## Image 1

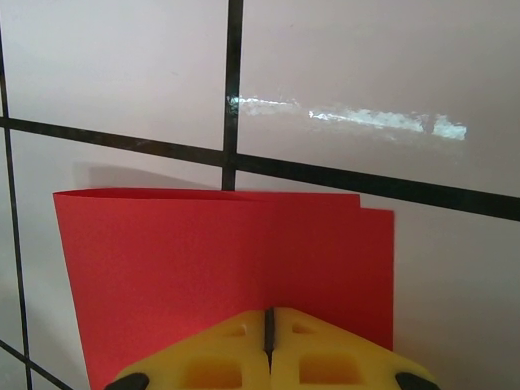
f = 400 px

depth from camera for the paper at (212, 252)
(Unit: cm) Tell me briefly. Around 9.8 cm.
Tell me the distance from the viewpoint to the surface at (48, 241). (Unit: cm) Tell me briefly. It's about 14.2 cm away.
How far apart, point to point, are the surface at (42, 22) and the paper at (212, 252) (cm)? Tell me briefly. ~9.1 cm
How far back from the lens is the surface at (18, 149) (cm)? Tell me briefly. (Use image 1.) Estimated at 14.1 cm.
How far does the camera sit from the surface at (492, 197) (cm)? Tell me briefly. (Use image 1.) 6.7 cm from the camera.
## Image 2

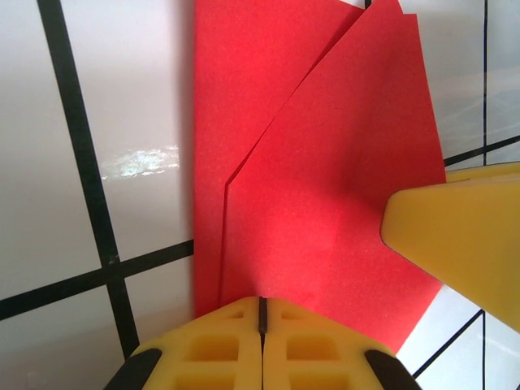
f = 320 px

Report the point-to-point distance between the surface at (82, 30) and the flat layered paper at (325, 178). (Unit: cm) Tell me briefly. 7.3 cm or so.
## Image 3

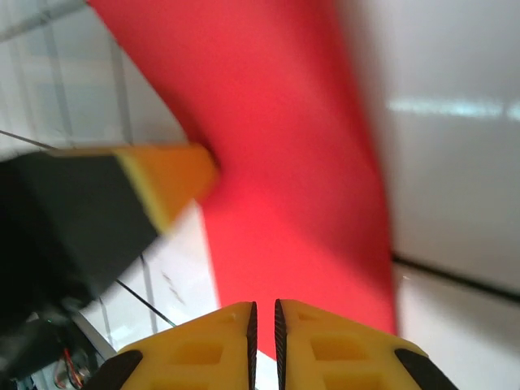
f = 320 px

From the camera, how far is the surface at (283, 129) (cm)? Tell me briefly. 11.3 cm.
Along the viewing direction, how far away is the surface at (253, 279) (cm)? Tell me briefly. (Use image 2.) 9.0 cm from the camera.
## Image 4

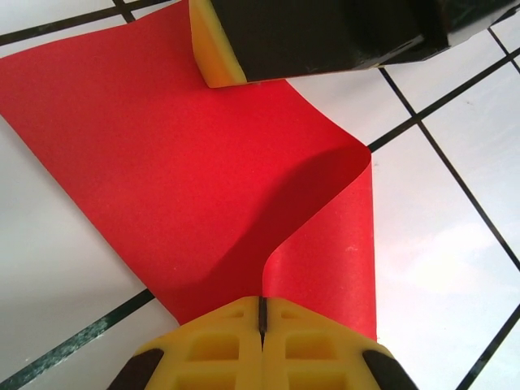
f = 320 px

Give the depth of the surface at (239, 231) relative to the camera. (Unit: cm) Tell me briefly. That's 11.4 cm.
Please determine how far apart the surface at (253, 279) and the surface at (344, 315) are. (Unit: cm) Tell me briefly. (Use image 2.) About 4.0 cm, straight-line.
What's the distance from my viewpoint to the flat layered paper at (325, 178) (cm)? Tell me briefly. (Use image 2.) The flat layered paper at (325, 178) sits about 10.0 cm away.
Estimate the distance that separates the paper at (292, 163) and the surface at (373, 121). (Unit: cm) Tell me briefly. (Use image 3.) roughly 3.2 cm
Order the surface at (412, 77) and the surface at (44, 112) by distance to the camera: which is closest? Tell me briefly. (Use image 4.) The surface at (44, 112), by the look of it.
